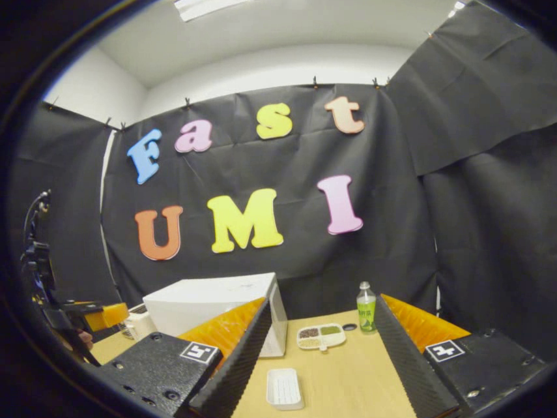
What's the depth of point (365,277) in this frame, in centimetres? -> 85.3 centimetres
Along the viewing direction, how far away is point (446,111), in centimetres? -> 54.7 centimetres
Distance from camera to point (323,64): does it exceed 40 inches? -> yes
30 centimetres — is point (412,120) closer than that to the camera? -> no
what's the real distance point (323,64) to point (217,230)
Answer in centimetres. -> 172.9 centimetres
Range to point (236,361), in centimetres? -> 7.2 centimetres
